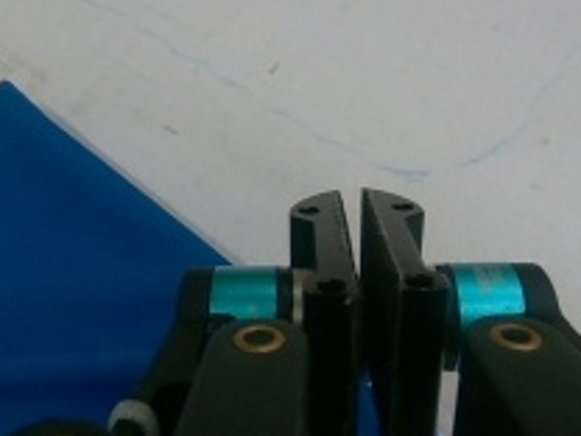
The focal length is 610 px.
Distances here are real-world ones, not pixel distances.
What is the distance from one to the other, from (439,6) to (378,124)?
2.10 inches

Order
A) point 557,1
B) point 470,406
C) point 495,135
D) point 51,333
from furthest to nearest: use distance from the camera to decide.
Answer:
point 557,1, point 495,135, point 51,333, point 470,406

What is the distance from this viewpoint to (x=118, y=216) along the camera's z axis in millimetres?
168

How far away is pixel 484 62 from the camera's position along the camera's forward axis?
0.194 metres

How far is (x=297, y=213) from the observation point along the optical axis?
0.115 m

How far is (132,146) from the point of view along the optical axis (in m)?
0.190

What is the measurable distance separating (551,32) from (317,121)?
0.269 feet

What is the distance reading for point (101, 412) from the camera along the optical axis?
146 mm

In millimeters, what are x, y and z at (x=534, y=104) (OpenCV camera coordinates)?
(74, -34, 184)

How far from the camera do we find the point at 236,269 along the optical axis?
94 mm

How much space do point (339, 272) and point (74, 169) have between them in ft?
0.383

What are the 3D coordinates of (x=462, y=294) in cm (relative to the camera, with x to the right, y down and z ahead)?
(2.5, 1.1, 8.6)

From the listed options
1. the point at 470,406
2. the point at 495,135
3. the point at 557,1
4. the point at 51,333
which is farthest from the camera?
the point at 557,1

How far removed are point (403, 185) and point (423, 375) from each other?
95 millimetres

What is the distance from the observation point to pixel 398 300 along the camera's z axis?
0.083 metres

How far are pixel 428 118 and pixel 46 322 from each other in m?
0.123

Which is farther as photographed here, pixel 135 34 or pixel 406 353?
pixel 135 34

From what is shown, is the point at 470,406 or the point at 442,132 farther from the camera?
the point at 442,132

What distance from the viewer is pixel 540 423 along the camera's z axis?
58 millimetres

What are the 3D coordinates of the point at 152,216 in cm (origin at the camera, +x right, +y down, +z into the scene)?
(-3.9, 0.0, 17.0)

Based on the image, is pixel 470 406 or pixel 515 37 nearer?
pixel 470 406

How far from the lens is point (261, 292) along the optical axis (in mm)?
90

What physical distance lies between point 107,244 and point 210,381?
0.108 meters
